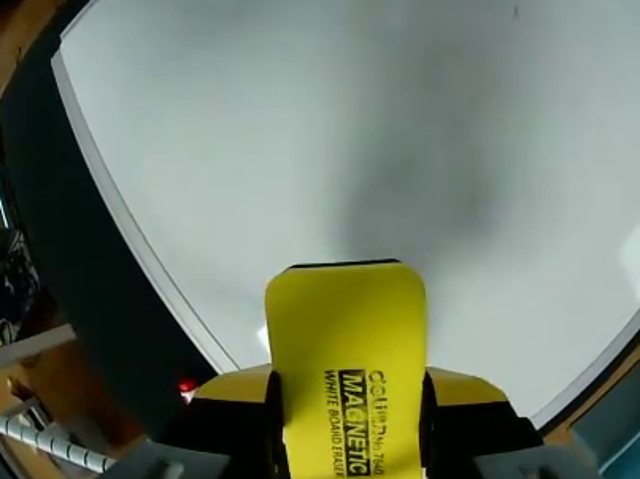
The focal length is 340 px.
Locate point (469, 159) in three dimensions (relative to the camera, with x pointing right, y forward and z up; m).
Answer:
(0.095, 0.194, 0.051)

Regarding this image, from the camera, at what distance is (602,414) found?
19.0 cm

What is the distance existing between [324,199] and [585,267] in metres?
0.19

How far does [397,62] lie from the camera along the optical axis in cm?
19.7

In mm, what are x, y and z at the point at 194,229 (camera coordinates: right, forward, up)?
(-88, 222, 7)

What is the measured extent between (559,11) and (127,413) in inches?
20.66

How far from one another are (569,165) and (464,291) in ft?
0.39

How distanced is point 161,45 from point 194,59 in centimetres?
4.3

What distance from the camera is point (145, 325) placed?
23.6cm

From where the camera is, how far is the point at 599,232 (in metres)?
0.18

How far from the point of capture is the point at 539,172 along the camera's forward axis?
18.7cm

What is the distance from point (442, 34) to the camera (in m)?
0.19

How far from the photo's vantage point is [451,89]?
0.632 ft

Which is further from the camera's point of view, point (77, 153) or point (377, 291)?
point (77, 153)

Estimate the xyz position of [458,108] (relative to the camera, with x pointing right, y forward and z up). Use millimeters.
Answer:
(89, 193, 86)

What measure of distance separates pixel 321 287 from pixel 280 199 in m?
0.13

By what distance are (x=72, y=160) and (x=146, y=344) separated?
0.580 ft

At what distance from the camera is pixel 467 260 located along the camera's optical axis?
0.650 feet

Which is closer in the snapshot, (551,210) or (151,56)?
(551,210)

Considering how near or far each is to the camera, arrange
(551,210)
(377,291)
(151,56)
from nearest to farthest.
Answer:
(377,291) → (551,210) → (151,56)

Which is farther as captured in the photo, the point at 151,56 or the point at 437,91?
the point at 151,56

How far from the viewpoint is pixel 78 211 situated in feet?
0.79

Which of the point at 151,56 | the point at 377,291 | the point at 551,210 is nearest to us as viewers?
the point at 377,291
